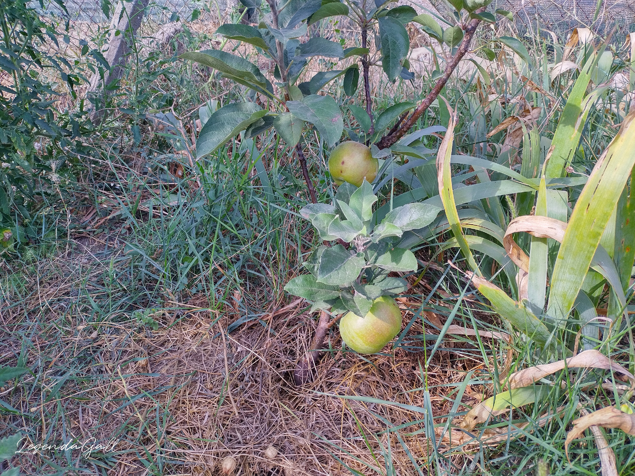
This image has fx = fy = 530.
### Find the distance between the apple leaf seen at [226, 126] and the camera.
about 63.0 centimetres

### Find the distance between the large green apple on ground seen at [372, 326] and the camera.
about 61.9 centimetres

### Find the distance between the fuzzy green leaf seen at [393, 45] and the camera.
about 65.4 centimetres

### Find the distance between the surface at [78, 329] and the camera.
about 80.8 centimetres

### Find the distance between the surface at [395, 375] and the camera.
about 75.7 centimetres

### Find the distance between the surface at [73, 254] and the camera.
about 95.2 centimetres

